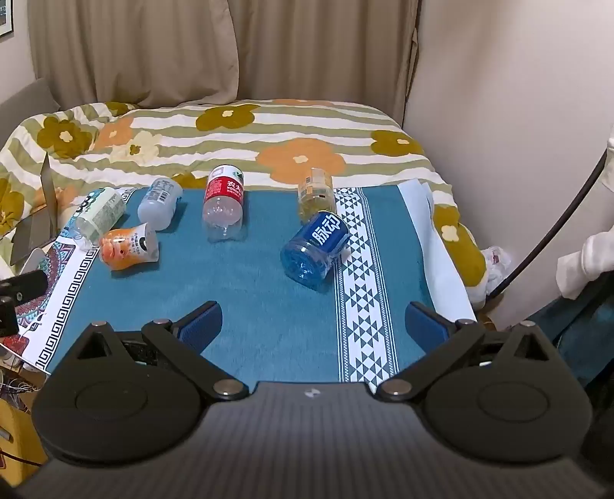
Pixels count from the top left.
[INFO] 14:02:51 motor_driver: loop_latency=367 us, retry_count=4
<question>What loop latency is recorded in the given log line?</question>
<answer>367 us</answer>
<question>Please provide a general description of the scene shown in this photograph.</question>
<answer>Several bottles and similar containers with various labels are placed on a teal cloth with patterned bands. Behind them is a bed or similar piece of furniture with a floral and striped cover, in front of closed beige curtains. Dark gripper fingers with blue pads are visible in the foreground.</answer>
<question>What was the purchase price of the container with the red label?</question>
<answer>The purchase price cannot be determined from the photograph.</answer>
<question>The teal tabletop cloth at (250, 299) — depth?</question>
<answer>approximately 0.360 m</answer>
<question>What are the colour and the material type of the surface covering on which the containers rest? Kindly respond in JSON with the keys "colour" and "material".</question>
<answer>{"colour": "teal", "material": "cloth"}</answer>
